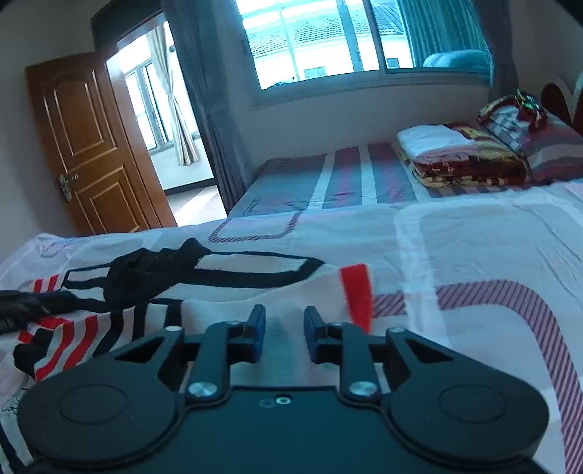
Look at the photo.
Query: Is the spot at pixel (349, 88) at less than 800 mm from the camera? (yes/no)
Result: No
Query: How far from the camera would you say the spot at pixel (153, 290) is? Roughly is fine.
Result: 259 mm
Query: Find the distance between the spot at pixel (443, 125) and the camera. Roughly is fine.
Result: 1187 mm
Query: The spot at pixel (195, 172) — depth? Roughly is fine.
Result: 3293 mm
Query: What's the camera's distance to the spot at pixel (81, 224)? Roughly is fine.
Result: 1457 mm
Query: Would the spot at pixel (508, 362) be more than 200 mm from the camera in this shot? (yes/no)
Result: No
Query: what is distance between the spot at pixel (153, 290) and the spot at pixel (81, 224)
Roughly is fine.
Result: 1760 mm
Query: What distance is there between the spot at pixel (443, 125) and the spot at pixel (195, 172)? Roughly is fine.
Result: 2961 mm
